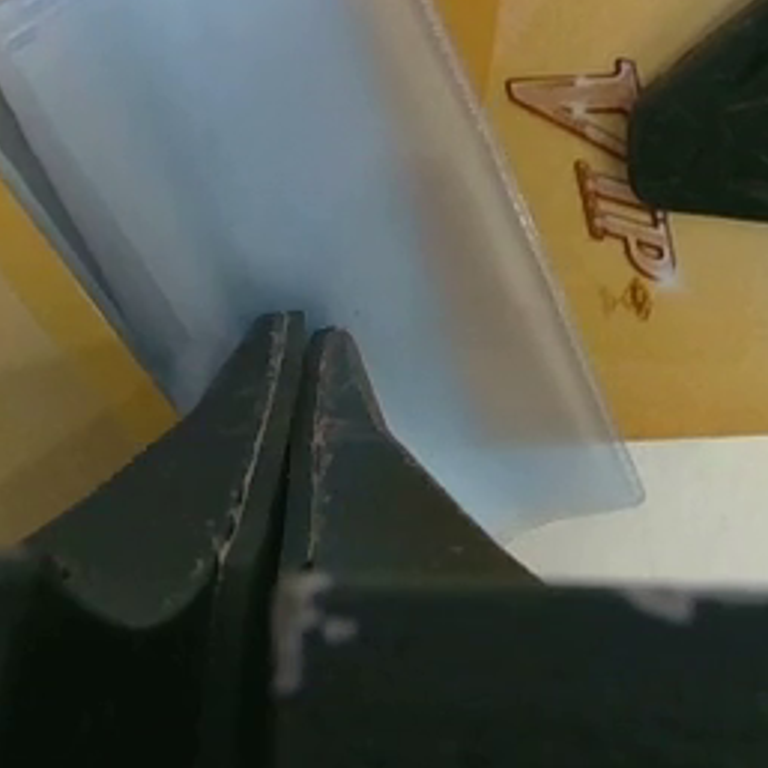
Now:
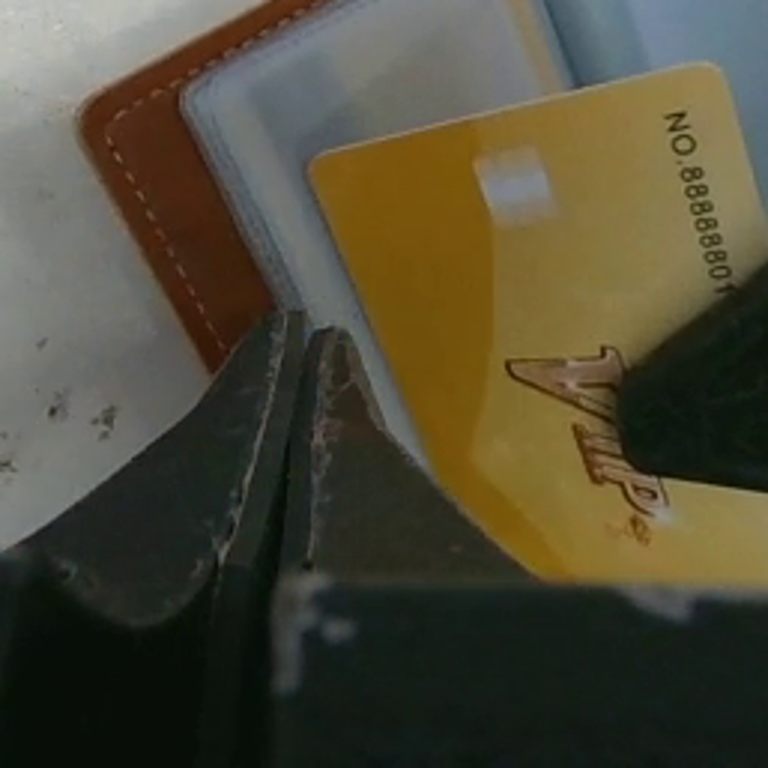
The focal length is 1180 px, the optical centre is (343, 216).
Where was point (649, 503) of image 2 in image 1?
moved
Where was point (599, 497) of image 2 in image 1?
moved
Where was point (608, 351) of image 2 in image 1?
moved
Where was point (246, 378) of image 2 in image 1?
on the gripper
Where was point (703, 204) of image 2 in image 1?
moved
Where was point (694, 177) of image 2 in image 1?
moved
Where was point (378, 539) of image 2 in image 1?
on the gripper
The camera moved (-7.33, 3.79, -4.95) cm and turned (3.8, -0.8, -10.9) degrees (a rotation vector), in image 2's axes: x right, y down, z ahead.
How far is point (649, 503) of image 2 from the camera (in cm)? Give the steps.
Match in image 1: it moved, so can't triangulate
Depth ≈ 15.7 cm
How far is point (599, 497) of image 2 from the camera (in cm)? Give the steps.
Match in image 1: it moved, so can't triangulate
Depth ≈ 15.9 cm
